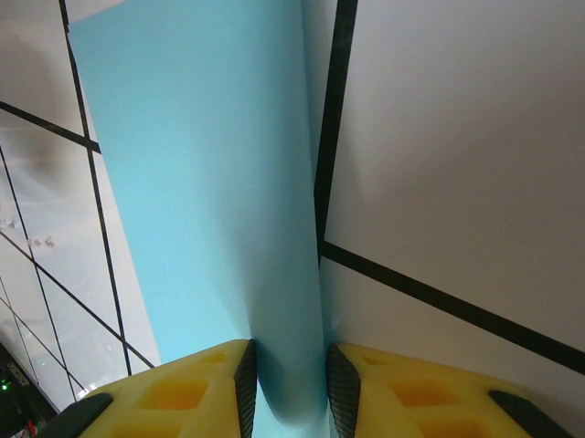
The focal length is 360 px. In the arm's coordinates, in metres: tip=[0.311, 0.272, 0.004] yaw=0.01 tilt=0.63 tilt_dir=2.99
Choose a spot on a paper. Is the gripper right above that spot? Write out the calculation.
Paper: at (202, 182)
Going straight down, the gripper lands at: (300, 355)
Error right in the image ≈ -0.032 m
Error up in the image ≈ 0.041 m
Image right, in the arm's axes = (cos(yaw), sin(yaw)) = (cos(0.01), sin(0.01)) = (1.000, 0.010)
Image up, in the arm's axes = (-sin(yaw), cos(yaw)) = (-0.010, 1.000)
Move = error right × image right + error up × image up = -0.032 × (1.000, 0.010) + 0.041 × (-0.010, 1.000) = (-0.032, 0.041) m
New position = tip + move = (0.311, 0.272) + (-0.032, 0.041) = (0.279, 0.313) m
Distance to move = √((-0.032)² + 0.041²) = 0.052 m
Lined up (within 0.02 m)? 0.052 ≥ 0.02, so no
